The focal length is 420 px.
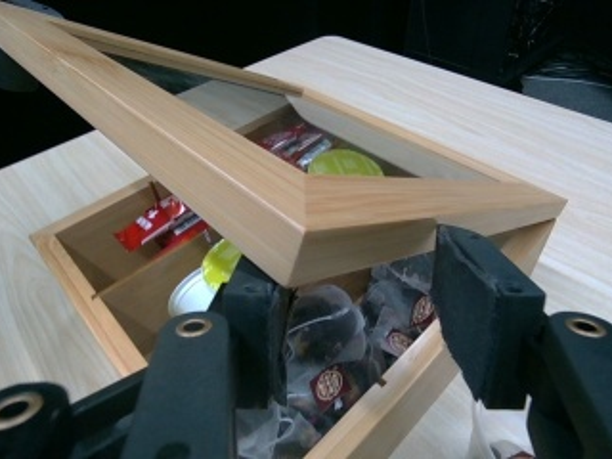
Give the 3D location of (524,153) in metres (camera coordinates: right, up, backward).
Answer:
(0.222, 0.076, -0.409)

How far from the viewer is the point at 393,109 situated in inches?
19.23

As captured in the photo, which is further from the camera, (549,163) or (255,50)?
(255,50)

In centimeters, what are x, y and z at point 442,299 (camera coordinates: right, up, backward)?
(3.0, -1.5, -8.9)

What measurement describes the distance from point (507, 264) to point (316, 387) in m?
0.150

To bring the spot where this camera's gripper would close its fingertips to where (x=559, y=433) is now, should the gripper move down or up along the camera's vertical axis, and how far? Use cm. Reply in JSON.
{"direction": "down", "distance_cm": 2.5}

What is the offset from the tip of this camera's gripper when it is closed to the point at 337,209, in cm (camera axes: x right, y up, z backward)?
(-0.8, 1.1, 2.4)

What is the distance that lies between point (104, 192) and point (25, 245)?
3.22 inches

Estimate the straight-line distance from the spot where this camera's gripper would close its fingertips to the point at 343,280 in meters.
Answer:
0.145

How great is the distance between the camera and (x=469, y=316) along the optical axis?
77 mm

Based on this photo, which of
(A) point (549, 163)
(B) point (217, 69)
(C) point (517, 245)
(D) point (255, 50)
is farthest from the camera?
(D) point (255, 50)

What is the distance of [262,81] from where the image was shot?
328 millimetres

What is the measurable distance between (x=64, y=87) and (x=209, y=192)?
0.326 feet

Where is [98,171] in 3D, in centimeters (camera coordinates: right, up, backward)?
(-21.4, 6.0, -44.0)

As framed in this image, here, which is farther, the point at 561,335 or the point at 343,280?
the point at 343,280

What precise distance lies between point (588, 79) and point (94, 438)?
7.609ft

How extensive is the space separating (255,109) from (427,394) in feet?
0.711

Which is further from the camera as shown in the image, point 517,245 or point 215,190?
point 517,245

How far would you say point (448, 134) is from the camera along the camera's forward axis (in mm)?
443

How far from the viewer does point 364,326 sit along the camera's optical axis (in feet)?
0.696

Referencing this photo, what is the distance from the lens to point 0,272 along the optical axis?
1.144 feet

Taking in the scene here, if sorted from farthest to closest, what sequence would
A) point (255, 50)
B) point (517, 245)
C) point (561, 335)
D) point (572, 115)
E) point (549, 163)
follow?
point (255, 50) > point (572, 115) > point (549, 163) > point (517, 245) > point (561, 335)

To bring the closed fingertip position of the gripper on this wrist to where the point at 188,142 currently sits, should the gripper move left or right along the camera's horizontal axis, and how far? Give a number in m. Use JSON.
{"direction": "left", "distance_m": 0.042}

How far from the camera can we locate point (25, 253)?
1.192ft

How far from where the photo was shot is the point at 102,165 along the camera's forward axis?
447mm

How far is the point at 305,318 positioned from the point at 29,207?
0.330m

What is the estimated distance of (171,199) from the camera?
0.884 feet
